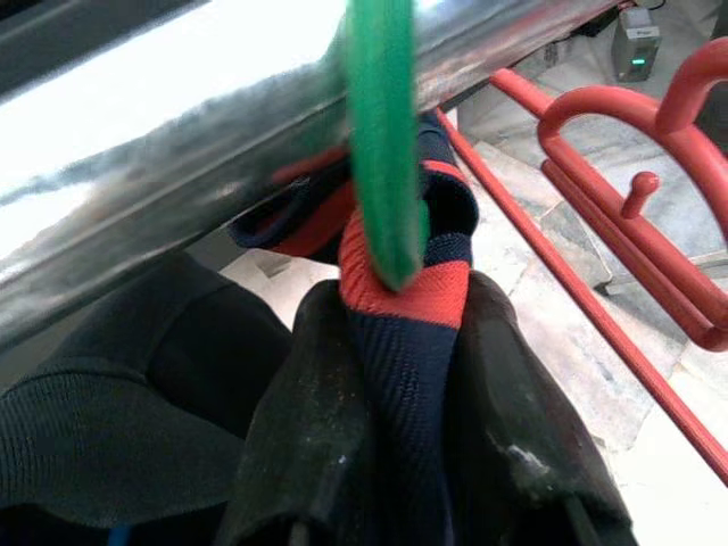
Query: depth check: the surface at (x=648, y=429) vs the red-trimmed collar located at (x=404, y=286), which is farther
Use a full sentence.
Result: Between the surface at (x=648, y=429) and the red-trimmed collar located at (x=404, y=286), the greater distance from the camera belongs to the surface at (x=648, y=429).
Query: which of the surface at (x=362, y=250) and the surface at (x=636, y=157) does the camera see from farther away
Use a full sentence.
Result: Looking at the surface at (x=362, y=250) and the surface at (x=636, y=157), the one further back is the surface at (x=636, y=157).
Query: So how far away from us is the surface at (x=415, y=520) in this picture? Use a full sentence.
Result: Seen from the camera, the surface at (x=415, y=520) lies at a depth of 2.5 in.
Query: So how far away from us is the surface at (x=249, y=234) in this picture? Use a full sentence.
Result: The surface at (x=249, y=234) has a depth from the camera of 3.5 in.
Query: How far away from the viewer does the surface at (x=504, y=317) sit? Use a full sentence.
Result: The camera is separated from the surface at (x=504, y=317) by 2.8 in.
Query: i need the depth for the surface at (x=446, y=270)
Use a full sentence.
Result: The surface at (x=446, y=270) sits 2.6 in from the camera.
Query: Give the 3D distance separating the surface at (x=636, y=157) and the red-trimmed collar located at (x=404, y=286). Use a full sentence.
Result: In the real scene, the surface at (x=636, y=157) and the red-trimmed collar located at (x=404, y=286) are separated by 47.8 in, point to point.
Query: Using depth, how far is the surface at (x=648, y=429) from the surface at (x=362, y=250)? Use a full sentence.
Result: As the crow flies, the surface at (x=648, y=429) to the surface at (x=362, y=250) is 34.9 in.
